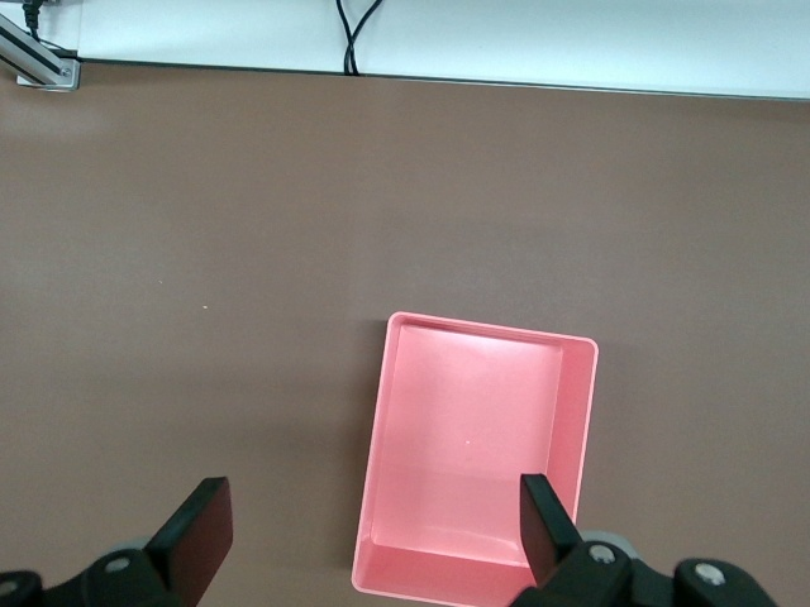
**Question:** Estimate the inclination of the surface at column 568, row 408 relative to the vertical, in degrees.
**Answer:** 5

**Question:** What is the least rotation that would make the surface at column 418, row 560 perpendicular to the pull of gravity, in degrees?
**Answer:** 85

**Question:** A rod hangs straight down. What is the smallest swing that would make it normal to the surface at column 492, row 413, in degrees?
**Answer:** 0

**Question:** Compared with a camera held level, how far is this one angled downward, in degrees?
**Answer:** 87

